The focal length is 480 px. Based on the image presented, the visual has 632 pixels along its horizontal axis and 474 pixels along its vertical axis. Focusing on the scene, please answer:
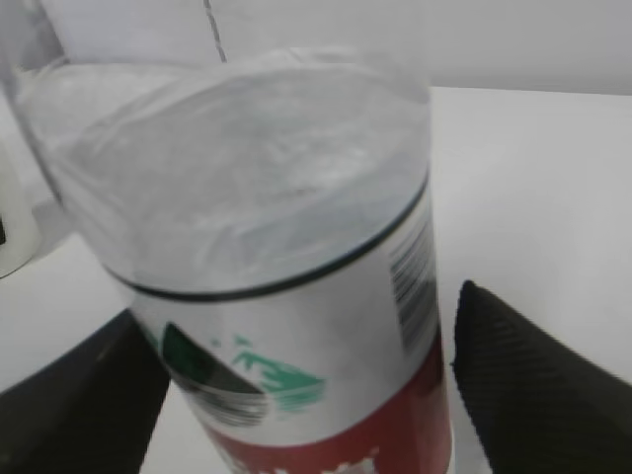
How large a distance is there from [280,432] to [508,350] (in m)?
0.045

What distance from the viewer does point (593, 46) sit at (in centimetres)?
33.6

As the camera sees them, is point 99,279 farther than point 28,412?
Yes

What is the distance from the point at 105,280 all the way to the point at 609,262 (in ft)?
0.842

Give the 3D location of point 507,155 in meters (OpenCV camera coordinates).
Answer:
(0.114, -0.038, 0.295)

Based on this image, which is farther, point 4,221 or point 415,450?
point 4,221

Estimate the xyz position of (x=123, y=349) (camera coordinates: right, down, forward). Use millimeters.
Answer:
(-37, 25, 93)

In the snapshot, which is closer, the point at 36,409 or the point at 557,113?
the point at 36,409

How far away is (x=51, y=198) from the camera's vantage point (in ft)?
1.212

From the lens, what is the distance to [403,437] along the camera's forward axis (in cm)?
9.9

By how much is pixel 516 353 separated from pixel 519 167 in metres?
0.216

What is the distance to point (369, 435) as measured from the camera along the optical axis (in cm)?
9.1

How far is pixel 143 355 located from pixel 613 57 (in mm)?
361

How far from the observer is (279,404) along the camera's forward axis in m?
0.080

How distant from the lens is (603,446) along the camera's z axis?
0.207ft

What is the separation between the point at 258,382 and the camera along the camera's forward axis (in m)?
0.077

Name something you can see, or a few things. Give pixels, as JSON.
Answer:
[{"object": "bottle", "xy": [295, 327]}]

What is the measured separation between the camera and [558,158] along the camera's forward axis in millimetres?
282
